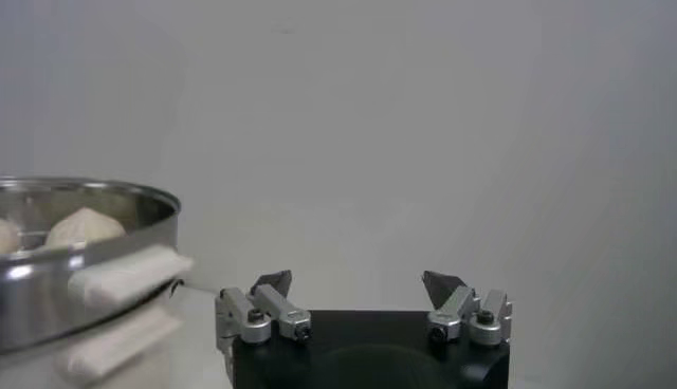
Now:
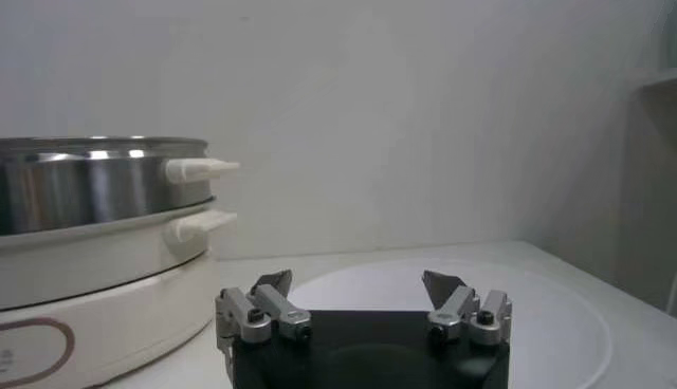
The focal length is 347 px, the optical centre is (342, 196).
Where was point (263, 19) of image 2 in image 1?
[308, 37]
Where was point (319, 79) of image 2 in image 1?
[360, 123]
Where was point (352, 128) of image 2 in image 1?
[388, 191]
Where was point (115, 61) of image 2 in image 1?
[150, 59]
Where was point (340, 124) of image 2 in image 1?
[373, 182]
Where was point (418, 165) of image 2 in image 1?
[460, 256]
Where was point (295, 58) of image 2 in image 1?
[336, 91]
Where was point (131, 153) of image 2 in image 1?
[13, 271]
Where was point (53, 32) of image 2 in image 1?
[100, 18]
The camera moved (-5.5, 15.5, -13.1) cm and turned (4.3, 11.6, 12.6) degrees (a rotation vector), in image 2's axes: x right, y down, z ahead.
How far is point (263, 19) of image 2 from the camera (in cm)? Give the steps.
Match in image 1: (308, 37)
Lens distortion: small
Corrected for the turn = (308, 37) rotated by (-4.3, -11.6, -12.6) degrees = (205, 79)
Parallax in y = 79 - 19 = 60 px
Pixels from centre = 79 - 196 = -117 px
Depth = (focal length * move down - pixels from centre * move ahead) / parallax = (347 * 15.5 - (-117) * (-13.1)) / 60 = (5378.5 - 1532.7) / 60 = 3845.8 / 60 = 64.1 cm
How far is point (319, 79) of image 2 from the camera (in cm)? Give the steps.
Match in image 1: (360, 123)
Lens distortion: small
Corrected for the turn = (360, 123) rotated by (-4.3, -11.6, -12.6) degrees = (276, 154)
Parallax in y = 154 - 79 = 75 px
Pixels from centre = 154 - 196 = -42 px
Depth = (focal length * move down - pixels from centre * move ahead) / parallax = (347 * 15.5 - (-42) * (-13.1)) / 75 = (5378.5 - 550.2) / 75 = 4828.3 / 75 = 64.4 cm
